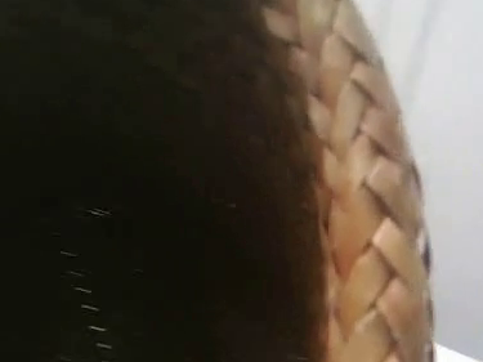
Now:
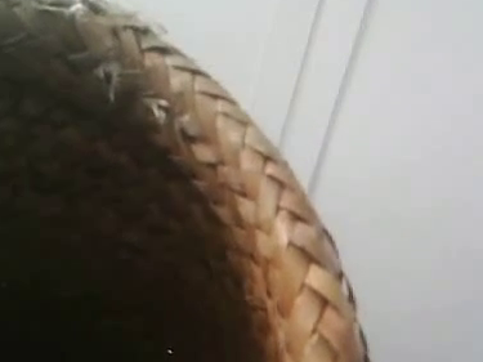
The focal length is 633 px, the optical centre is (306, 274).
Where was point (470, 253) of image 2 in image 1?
out of view
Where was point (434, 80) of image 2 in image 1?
out of view
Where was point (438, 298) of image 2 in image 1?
out of view
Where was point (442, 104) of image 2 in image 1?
out of view
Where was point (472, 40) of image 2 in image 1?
out of view
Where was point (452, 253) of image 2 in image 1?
out of view
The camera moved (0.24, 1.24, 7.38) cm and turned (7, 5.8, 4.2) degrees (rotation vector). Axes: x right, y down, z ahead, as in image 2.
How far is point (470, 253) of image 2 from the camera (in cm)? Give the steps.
Same point in image 1: out of view, so can't triangulate
Estimated depth ≈ 98.9 cm
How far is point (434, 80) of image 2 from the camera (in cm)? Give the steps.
Same point in image 1: out of view, so can't triangulate
Estimated depth ≈ 88.3 cm
